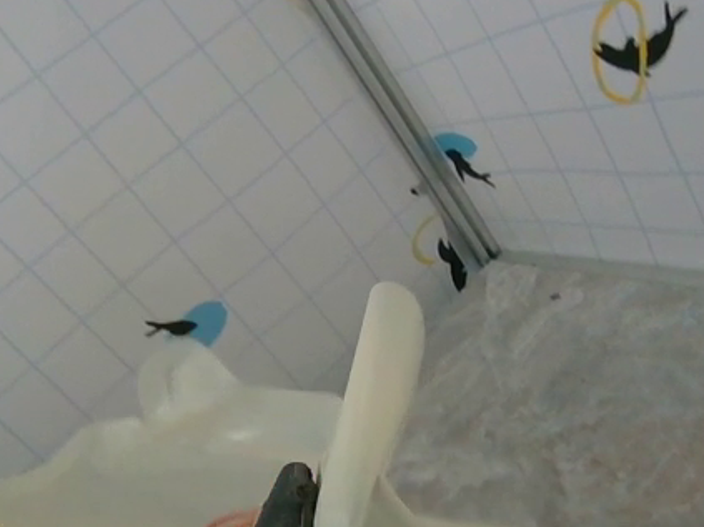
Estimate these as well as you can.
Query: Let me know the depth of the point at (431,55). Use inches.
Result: 29.7 in
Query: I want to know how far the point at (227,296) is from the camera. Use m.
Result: 0.786 m
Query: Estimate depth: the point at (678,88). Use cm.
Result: 56.1 cm
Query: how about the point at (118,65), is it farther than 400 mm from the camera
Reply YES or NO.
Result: YES
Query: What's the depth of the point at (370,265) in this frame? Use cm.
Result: 88.2 cm
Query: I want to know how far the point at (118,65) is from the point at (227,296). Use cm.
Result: 29.3 cm
